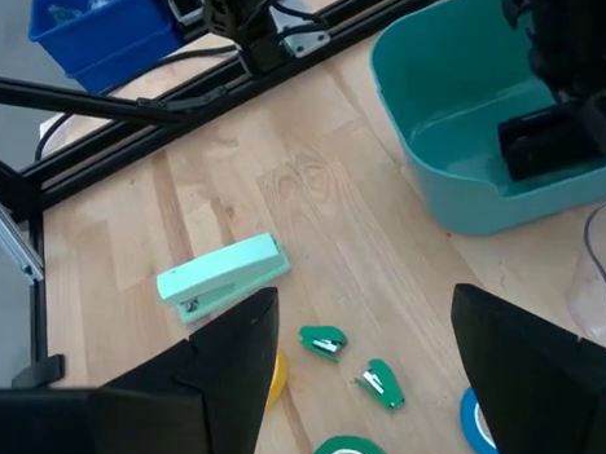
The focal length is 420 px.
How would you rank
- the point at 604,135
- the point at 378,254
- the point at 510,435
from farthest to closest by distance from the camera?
the point at 378,254 → the point at 604,135 → the point at 510,435

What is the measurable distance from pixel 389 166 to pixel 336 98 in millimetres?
128

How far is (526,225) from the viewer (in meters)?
0.36

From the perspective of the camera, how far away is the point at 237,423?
0.240 ft

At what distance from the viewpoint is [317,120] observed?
0.50 metres

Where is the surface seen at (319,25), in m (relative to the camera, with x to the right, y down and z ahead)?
(0.022, -0.262, 0.544)

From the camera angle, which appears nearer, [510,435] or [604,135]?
[510,435]

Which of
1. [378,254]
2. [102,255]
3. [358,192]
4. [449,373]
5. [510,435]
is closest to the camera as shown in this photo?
[510,435]

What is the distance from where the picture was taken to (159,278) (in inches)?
15.21

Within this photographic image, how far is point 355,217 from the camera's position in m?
0.42

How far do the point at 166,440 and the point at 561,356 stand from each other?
6.0cm

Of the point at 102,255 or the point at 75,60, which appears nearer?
the point at 102,255

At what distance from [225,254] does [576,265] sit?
304 millimetres

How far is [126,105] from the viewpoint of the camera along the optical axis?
0.51 m

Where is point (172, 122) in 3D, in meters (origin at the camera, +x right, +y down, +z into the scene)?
(-0.165, -0.134, 0.545)

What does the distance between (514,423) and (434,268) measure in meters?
0.31

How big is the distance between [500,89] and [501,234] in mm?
165

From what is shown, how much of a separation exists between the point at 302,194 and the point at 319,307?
0.13 metres

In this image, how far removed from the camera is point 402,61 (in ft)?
1.26

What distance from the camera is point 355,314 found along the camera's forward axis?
37.3cm

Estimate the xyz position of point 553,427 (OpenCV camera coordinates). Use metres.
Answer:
(0.040, 0.032, 0.064)

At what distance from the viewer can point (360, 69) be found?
0.53 m

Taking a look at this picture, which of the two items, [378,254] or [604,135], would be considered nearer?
[604,135]
